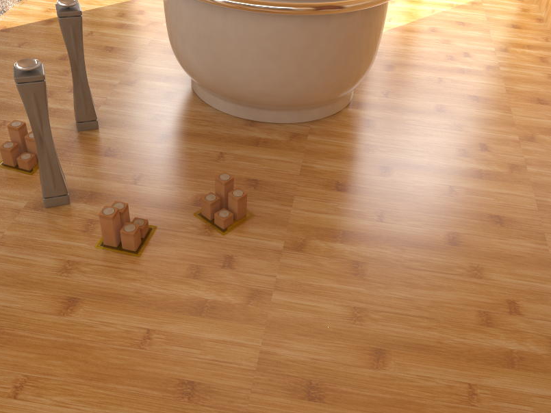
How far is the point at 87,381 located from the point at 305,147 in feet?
3.91

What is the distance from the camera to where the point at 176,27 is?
2.19 metres

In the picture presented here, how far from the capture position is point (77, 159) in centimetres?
214

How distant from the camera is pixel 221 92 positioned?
7.50 feet

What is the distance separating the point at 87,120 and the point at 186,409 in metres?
1.25

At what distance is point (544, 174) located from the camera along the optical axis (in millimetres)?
2253

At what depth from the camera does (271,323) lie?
1.63 metres

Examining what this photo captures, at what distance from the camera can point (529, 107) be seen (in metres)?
2.63

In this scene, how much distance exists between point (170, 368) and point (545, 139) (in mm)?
1776

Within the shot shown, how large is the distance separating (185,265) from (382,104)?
1.23 m

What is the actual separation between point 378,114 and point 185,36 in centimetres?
85

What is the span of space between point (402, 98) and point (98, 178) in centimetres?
134

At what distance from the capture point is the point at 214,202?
1.90 meters

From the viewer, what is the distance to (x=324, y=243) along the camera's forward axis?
1.89m

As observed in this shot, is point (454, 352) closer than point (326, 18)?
Yes

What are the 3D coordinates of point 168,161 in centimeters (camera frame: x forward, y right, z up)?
(217, -38, 16)

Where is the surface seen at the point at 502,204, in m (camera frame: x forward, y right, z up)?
(2.10, 0.79, 0.01)

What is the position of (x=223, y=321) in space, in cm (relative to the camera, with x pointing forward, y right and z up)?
(163, -14, -31)

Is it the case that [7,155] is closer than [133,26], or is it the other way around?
[7,155]

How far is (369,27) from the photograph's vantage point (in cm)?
214

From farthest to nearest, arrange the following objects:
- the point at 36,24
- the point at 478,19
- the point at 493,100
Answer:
1. the point at 478,19
2. the point at 36,24
3. the point at 493,100

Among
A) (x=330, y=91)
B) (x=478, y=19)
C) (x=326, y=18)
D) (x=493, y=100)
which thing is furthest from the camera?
(x=478, y=19)

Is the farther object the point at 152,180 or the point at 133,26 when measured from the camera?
the point at 133,26
